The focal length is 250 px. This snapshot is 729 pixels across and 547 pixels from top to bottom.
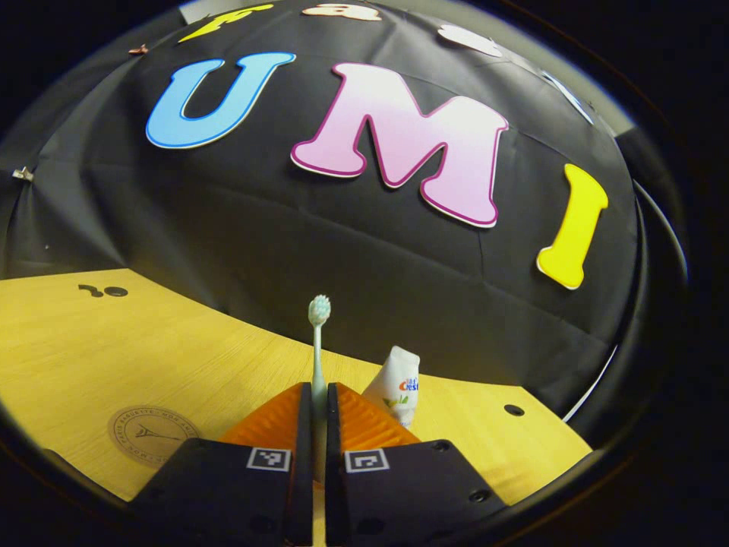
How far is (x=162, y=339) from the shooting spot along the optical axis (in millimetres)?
259

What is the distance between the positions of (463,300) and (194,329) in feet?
1.528

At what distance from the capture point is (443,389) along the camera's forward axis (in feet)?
1.317

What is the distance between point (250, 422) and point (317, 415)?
0.038 meters

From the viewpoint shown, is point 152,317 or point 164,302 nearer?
point 152,317

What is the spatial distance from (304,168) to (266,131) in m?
0.110

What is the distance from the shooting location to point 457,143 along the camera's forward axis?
0.346 metres

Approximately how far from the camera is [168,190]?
0.340 metres

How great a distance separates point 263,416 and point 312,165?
0.373 metres

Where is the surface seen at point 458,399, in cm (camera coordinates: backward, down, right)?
(-37.4, 25.8, 18.7)

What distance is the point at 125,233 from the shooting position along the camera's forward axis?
35.6cm

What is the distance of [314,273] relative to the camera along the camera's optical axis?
390 millimetres

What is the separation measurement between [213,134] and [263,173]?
0.150 m

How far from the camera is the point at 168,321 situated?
0.303 m

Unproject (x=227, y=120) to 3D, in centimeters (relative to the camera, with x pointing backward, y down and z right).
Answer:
(-30.4, -32.3, -22.8)

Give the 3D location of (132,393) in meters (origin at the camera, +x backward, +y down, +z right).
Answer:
(-0.141, 0.155, -0.249)

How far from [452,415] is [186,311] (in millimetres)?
520

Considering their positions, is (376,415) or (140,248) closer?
(376,415)

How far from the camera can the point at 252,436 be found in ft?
0.227

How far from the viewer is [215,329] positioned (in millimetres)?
354

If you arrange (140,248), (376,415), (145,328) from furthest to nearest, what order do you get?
(140,248), (145,328), (376,415)

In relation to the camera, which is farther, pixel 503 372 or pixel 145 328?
pixel 503 372

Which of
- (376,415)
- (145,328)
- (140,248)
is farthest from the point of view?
(140,248)
